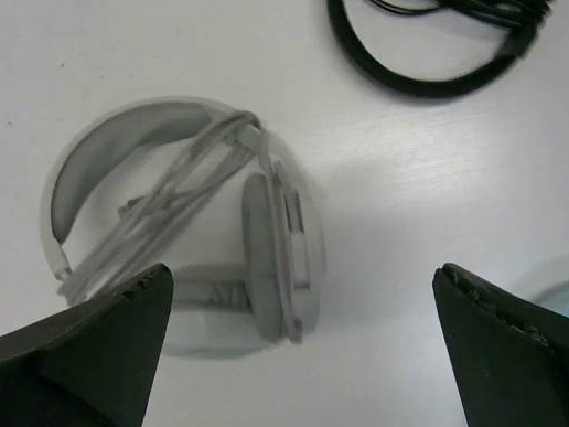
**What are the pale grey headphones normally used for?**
Listening to audio

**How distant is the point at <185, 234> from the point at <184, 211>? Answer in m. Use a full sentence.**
The real-world distance between the point at <184, 211> and the point at <185, 234> is approximately 0.020 metres.

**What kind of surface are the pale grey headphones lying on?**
The pale grey headphones are lying on a smooth white surface.

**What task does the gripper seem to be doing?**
The gripper seems to be moving in to pick up the pale grey headphones.

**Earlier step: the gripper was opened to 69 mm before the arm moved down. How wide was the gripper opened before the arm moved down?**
The gripper was opened to 69 mm.

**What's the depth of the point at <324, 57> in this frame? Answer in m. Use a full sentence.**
In camera coordinates, the point at <324, 57> has a depth of 0.348 metres.

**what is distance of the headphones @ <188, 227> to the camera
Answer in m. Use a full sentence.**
The headphones @ <188, 227> has a depth from the camera of 0.379 metres.

